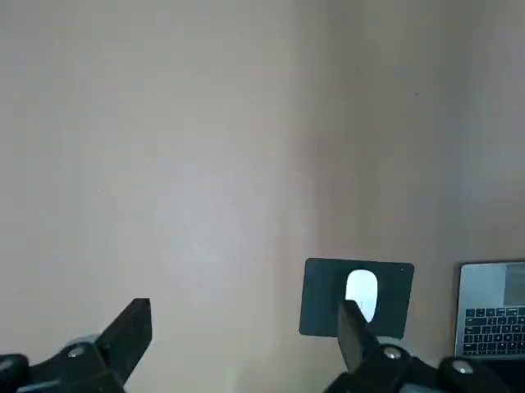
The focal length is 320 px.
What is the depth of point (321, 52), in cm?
53.2
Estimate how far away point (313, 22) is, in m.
0.524
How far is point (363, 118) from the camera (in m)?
0.551
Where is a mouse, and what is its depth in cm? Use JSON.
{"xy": [360, 290], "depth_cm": 59.7}
